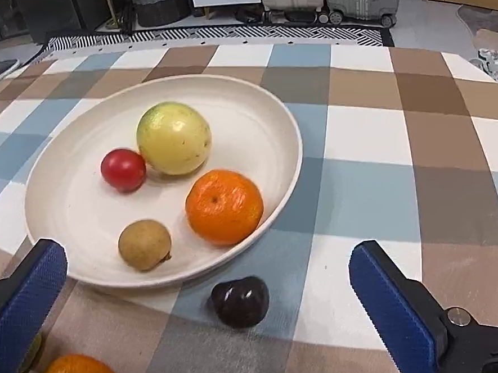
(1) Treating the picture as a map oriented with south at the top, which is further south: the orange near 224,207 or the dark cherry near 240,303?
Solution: The orange
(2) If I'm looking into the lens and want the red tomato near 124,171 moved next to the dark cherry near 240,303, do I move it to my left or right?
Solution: Left
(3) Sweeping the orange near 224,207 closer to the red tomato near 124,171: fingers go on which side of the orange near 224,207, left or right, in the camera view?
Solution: Right
